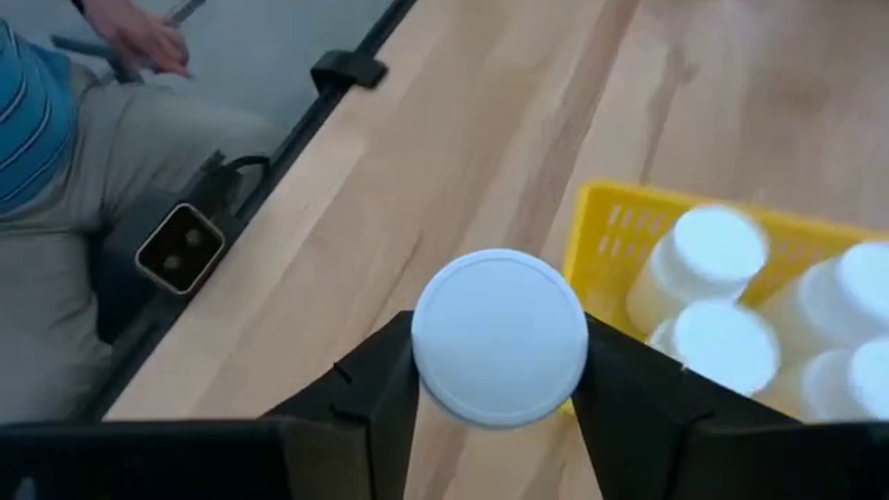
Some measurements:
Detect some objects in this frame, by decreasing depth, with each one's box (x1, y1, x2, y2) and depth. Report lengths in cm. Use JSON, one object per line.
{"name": "black clamp", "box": [311, 50, 388, 92], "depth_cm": 35.8}
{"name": "black power outlet", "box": [136, 203, 225, 294], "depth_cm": 25.9}
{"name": "yellow plastic basket", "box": [563, 182, 886, 340], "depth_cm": 23.5}

